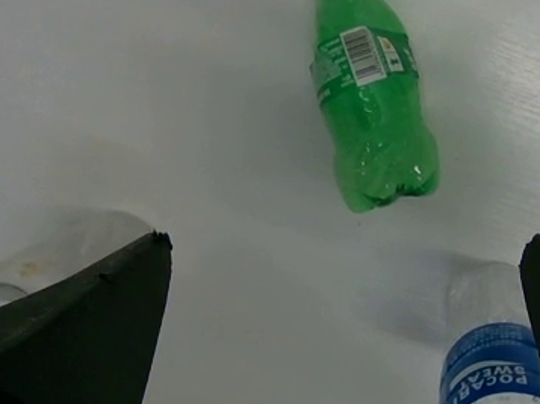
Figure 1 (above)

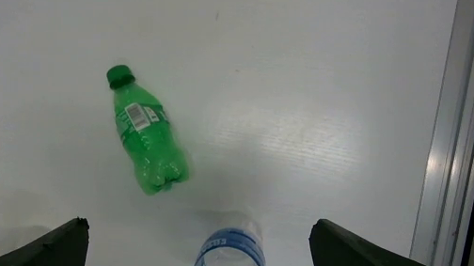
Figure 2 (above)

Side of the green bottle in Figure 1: right.
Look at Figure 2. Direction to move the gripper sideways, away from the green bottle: right.
